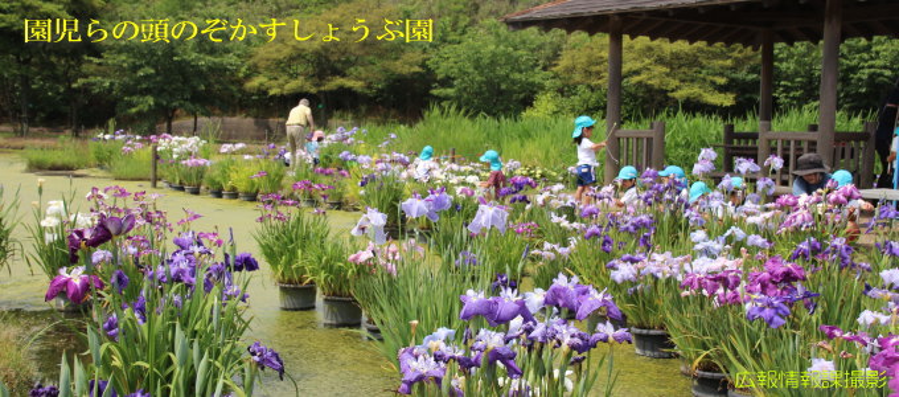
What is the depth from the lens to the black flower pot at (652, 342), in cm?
391.2
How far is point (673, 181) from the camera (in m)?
5.234
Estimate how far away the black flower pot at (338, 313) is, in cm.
444.1
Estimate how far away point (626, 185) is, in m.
6.531
